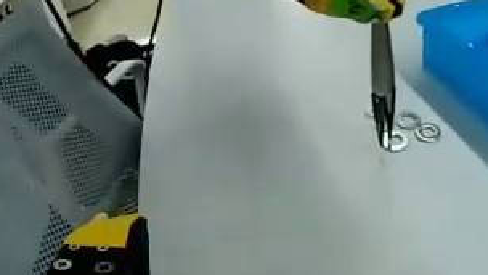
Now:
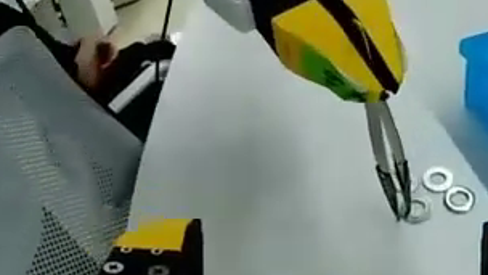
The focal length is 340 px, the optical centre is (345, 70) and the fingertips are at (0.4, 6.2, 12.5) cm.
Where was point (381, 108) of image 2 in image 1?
[385, 32]
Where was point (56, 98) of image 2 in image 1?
[61, 75]
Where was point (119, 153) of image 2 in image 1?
[119, 125]
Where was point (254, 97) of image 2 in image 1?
[243, 71]
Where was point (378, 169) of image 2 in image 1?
[374, 95]
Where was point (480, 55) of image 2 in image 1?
[436, 23]
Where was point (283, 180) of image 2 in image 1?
[279, 132]
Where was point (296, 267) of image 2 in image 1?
[291, 203]
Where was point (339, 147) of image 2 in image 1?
[325, 101]
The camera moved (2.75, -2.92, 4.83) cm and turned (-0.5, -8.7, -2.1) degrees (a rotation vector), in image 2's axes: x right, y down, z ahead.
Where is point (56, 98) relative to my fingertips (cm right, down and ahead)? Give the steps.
In image 1: (61, 75)
Lens distortion: too large to triangulate
Depth ~ 19.7 cm
Right of the camera ~ -23.0 cm
Down from the camera ~ 2.2 cm
Offset = (right, down, depth) - fingertips = (-23.0, 2.2, 19.7) - (0.4, 6.2, 12.5) = (-23.4, -4.0, 7.2) cm
Is that point where the fingertips would close? no
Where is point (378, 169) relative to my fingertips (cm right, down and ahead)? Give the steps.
In image 1: (374, 95)
Lens distortion: small
Corrected for the turn = (374, 95) rotated by (0.5, 8.7, 2.1) degrees = (426, 95)
Parallax in y = 95 - 169 = -74 px
Pixels from centre = 95 - 70 = 25 px
Depth = (focal length * move down - pixels from centre * move ahead) / parallax = (340 * (-2.92) - 25 * 4.83) / (-74) = (-992.8 - 120.75) / (-74) = -1113.55 / (-74) = 15.0 cm
Right of the camera = (x - centre x) * depth / focal length = (378 - 345) * 15.0 / 340 = 1.5 cm
Down from the camera = (y - centre y) * depth / focal length = (169 - 70) * 15.0 / 340 = 4.4 cm
Offset = (right, down, depth) - fingertips = (1.5, 4.4, 15.0) - (0.4, 6.2, 12.5) = (1.1, -1.8, 2.5) cm
Is that point where the fingertips would close? no
